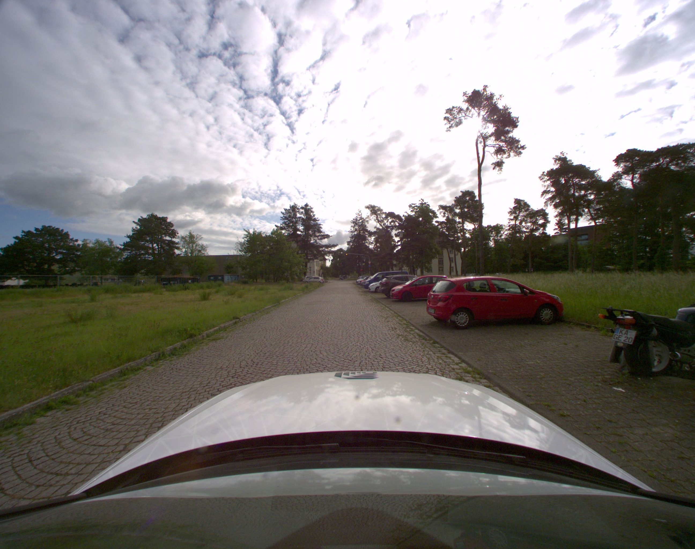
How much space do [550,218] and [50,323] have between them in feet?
277

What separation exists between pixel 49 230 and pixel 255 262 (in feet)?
231

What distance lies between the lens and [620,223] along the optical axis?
5187 cm

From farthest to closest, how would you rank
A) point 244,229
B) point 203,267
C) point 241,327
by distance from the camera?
1. point 203,267
2. point 244,229
3. point 241,327

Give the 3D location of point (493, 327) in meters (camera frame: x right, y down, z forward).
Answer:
(4.00, 1.52, 7.38)

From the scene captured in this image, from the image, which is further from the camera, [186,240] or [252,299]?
[186,240]

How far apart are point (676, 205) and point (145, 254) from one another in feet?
366

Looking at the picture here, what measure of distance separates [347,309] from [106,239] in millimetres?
88256

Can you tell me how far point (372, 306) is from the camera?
43.2 ft

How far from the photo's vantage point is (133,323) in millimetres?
8304

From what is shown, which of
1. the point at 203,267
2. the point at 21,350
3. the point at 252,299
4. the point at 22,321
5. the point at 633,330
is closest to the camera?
the point at 633,330

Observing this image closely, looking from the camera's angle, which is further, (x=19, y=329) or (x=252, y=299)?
(x=252, y=299)

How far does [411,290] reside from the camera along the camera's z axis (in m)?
15.0

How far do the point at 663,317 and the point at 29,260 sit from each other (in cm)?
10397

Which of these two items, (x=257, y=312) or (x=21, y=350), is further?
(x=257, y=312)

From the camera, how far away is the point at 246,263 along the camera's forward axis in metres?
46.7

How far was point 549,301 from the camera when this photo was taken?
751 cm

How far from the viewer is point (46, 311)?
12.5 metres

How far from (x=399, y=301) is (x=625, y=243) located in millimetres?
104411

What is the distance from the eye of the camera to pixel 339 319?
8912mm

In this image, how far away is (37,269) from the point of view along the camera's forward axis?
64921 mm

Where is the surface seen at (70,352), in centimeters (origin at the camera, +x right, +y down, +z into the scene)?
(-529, 147, 487)

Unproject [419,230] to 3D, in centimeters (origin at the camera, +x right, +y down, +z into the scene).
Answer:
(1514, -948, 5871)
